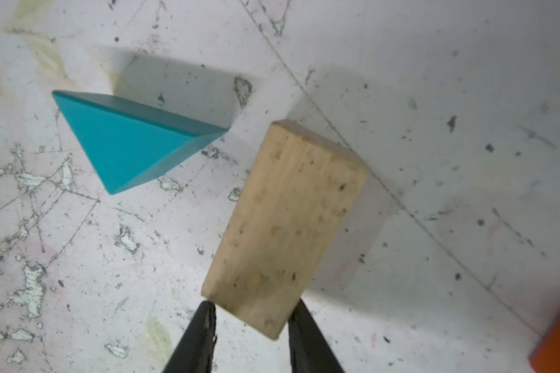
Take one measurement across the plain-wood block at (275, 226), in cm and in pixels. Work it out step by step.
Actual size ≈ 2.9 cm
Opposite edges: (235, 206), (325, 251)
Apparent size = √((325 − 235)² + (251 − 206)²) = 101 px
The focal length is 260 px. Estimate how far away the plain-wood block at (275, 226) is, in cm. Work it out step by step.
Depth = focal length × actual size ÷ apparent size = 260 × 2.9 ÷ 101 = 7.5 cm
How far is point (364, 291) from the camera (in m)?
0.104
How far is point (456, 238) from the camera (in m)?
0.093
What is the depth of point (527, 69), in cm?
8.0
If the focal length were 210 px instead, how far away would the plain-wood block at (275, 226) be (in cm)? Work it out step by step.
Depth = focal length × actual size ÷ apparent size = 210 × 2.9 ÷ 101 = 6.0 cm
